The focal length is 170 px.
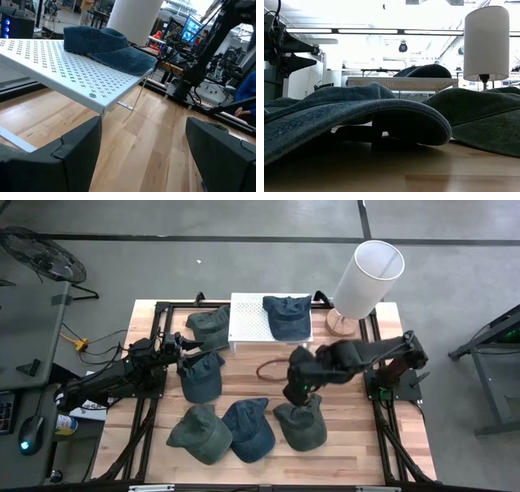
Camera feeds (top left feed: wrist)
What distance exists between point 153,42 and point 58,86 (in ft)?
9.127

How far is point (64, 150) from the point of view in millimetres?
64

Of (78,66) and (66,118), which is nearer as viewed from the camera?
(78,66)

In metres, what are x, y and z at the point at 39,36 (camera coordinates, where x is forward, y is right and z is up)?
(3.444, -1.773, 1.199)

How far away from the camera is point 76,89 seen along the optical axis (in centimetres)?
22.0

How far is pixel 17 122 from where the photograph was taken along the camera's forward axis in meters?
0.331

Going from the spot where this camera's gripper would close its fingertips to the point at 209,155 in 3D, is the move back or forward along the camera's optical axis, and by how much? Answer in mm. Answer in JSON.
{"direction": "back", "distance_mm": 29}

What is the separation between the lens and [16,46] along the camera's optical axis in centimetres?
27.7

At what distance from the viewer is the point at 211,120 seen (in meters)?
0.728

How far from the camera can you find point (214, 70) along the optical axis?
2.152 meters

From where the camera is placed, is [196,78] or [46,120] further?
[196,78]

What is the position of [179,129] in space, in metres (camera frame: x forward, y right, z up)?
(0.540, 0.162, -0.105)

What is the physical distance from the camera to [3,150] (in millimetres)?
251

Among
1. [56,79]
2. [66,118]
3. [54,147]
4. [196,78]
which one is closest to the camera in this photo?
[54,147]

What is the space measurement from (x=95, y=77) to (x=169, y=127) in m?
0.337

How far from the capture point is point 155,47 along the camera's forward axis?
2646 mm

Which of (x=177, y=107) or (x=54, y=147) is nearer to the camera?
(x=54, y=147)

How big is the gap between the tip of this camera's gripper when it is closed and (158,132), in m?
0.386

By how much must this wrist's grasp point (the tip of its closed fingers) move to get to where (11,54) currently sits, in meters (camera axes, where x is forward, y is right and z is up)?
(0.133, -0.176, 0.078)

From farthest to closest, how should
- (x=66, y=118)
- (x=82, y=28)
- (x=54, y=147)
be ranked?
1. (x=66, y=118)
2. (x=82, y=28)
3. (x=54, y=147)

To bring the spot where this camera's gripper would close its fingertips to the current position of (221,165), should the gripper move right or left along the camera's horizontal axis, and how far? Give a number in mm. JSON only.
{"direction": "right", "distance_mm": 29}

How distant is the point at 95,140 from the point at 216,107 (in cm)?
76.2

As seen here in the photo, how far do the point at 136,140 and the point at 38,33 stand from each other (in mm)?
3815

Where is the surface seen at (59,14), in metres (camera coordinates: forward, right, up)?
(4.319, -1.701, 2.049)

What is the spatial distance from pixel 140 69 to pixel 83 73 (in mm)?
137

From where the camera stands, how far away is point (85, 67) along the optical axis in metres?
0.308
